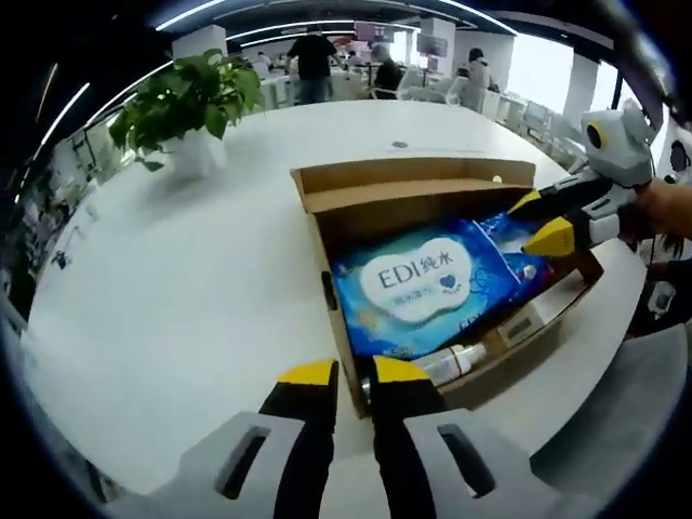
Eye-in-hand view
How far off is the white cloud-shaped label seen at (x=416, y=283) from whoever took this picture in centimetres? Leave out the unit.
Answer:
19.7
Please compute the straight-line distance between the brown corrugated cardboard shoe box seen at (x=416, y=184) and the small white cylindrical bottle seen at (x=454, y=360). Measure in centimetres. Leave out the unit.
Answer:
25.8
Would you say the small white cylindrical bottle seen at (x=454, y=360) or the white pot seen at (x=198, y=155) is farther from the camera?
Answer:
white pot
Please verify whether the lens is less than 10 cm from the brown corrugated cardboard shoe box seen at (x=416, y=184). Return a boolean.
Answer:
False
